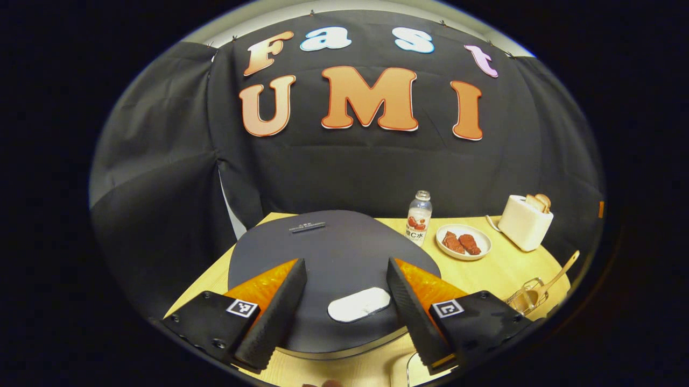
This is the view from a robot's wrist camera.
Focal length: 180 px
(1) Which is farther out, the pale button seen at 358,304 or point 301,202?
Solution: The farther one is point 301,202.
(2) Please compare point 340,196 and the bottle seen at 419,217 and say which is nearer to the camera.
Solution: That would be the bottle seen at 419,217.
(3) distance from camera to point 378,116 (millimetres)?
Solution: Point 378,116 sits about 543 mm away.
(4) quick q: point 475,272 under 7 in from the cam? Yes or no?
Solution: No
